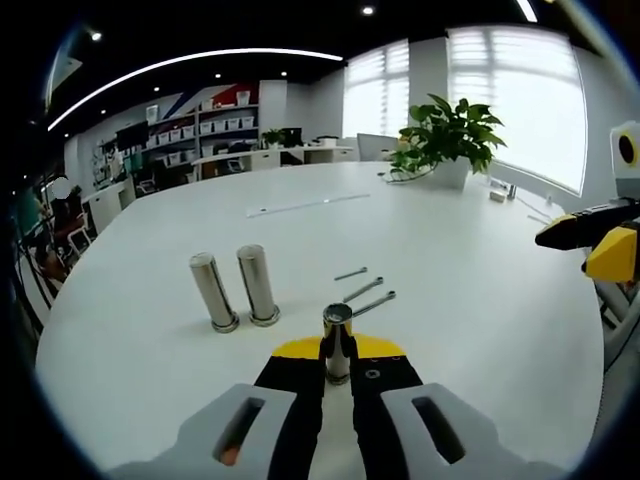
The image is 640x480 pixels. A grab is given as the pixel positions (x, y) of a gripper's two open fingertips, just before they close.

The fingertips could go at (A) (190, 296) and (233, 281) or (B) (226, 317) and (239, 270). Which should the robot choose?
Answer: A

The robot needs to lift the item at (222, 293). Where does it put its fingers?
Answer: [[202, 323], [220, 268]]

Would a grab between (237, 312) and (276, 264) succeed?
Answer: Yes

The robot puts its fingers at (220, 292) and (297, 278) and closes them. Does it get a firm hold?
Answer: No

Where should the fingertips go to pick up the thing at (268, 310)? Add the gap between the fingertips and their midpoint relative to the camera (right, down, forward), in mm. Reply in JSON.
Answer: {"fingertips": [[232, 294], [282, 277]], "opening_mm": 41, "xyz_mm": [-56, 32, 149]}

